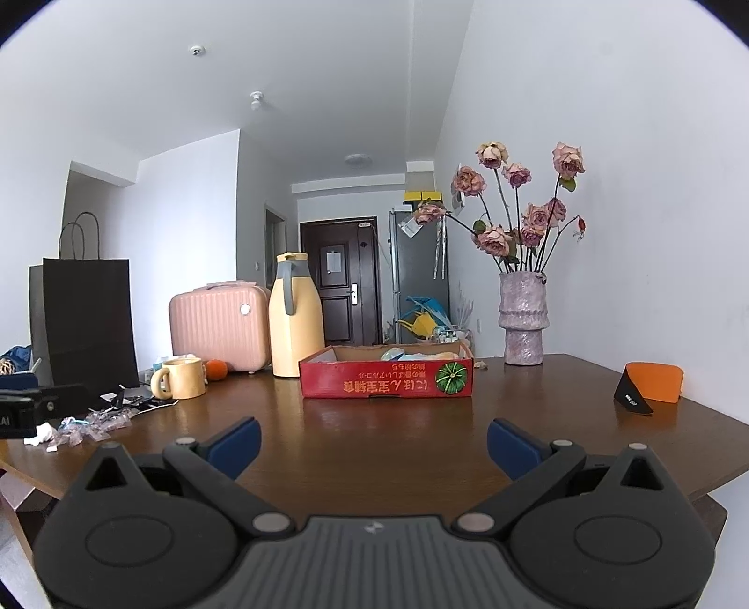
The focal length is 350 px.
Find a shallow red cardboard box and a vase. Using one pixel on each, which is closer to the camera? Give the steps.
Shallow red cardboard box: at (336, 371), depth ≈ 64.7 cm
Vase: at (524, 318), depth ≈ 82.2 cm
Comparison: 64.7 < 82.2
Closer to the camera: shallow red cardboard box
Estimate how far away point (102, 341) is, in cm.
59.9
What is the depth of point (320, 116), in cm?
283.7
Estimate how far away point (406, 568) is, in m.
0.048
